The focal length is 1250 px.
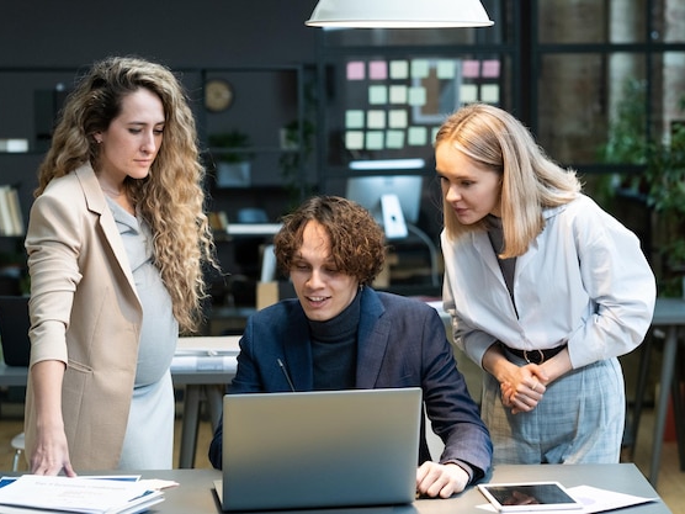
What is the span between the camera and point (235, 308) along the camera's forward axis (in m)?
7.88

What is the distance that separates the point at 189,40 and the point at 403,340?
661cm

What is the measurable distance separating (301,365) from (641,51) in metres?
4.88

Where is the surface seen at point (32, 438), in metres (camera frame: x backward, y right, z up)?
(-2.79, -0.69, -0.40)

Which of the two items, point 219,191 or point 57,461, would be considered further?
point 219,191

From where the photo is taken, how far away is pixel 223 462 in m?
2.24

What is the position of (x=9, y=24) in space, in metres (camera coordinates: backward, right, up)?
(-8.89, -2.37, 1.66)

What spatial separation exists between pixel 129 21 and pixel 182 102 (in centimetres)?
618

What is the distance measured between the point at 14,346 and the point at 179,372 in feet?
1.95

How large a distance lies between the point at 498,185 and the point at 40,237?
1.02 meters

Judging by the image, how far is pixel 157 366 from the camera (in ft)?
9.78

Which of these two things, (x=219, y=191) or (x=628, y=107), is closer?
(x=628, y=107)

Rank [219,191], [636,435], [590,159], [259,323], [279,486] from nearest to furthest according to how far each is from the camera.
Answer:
[279,486]
[259,323]
[636,435]
[590,159]
[219,191]

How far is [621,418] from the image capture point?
2.95 metres

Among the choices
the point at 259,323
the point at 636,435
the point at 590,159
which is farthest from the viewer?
the point at 590,159

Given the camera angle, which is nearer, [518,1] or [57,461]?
[57,461]

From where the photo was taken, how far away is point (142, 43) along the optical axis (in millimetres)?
8902

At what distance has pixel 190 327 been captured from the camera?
3048mm

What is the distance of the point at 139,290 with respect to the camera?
294cm

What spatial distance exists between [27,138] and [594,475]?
7166 millimetres

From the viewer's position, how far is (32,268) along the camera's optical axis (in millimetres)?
2756

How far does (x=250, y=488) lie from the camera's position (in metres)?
2.28

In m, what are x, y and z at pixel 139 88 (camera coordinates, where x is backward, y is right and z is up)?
(-2.87, -0.47, 0.39)
